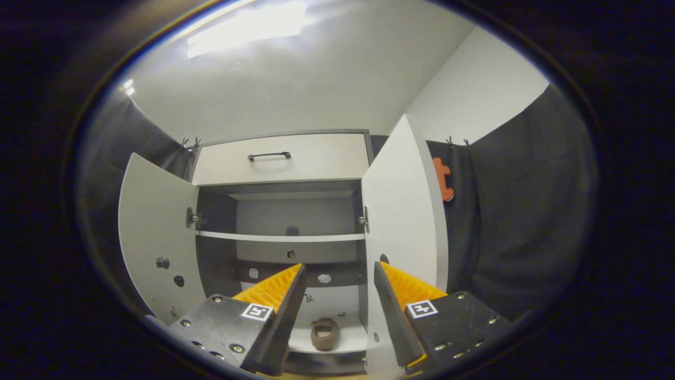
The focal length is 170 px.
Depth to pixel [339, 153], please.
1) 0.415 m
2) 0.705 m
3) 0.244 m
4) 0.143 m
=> 1
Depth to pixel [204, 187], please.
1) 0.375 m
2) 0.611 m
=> 1
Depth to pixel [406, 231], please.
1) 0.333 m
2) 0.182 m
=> 2
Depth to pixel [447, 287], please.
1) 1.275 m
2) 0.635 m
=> 2
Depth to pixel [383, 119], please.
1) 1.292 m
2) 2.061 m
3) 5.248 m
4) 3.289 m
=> 2
